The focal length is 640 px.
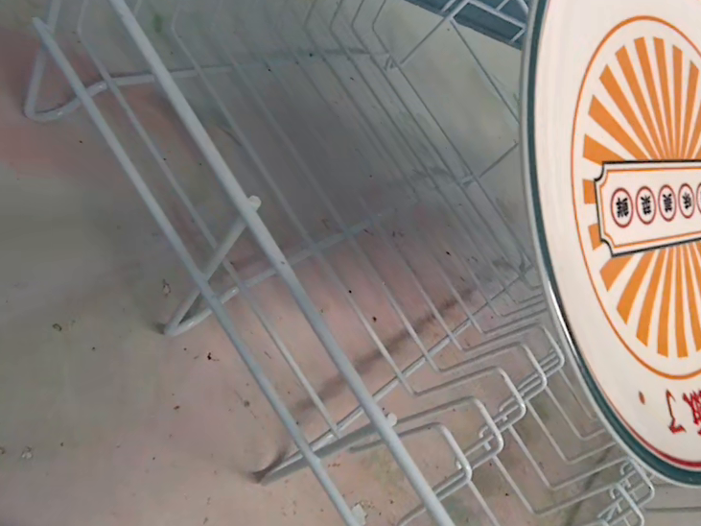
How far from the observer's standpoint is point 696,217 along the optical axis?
7.60 inches

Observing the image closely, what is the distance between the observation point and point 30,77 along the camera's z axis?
35.1cm

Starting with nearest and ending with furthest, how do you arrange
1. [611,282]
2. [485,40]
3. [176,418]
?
[611,282] < [176,418] < [485,40]

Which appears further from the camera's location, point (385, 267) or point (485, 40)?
point (485, 40)

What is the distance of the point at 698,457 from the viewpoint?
16.7 cm

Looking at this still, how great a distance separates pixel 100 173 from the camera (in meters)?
0.346

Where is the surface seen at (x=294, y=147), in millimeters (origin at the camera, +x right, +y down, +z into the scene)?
(-31, -69, 427)

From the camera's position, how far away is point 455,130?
54.7cm

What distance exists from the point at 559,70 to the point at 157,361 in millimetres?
227

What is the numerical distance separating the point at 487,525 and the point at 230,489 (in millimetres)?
151

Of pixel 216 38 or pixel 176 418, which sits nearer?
pixel 176 418

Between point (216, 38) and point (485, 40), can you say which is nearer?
point (216, 38)

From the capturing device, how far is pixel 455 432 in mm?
391

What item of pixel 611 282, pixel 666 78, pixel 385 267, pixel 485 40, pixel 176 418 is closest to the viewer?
pixel 611 282

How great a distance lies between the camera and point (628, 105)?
174mm

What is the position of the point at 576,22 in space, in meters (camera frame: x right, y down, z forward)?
(0.058, -0.058, 0.155)

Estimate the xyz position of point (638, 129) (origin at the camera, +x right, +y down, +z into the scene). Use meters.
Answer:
(0.086, -0.037, 0.177)

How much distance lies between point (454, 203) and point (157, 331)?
24.3 cm

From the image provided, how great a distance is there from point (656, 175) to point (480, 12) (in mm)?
574

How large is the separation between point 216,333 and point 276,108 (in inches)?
6.13

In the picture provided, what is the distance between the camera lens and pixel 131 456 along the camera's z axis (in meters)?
0.295

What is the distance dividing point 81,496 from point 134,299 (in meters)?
0.080

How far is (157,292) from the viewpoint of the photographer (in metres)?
0.333
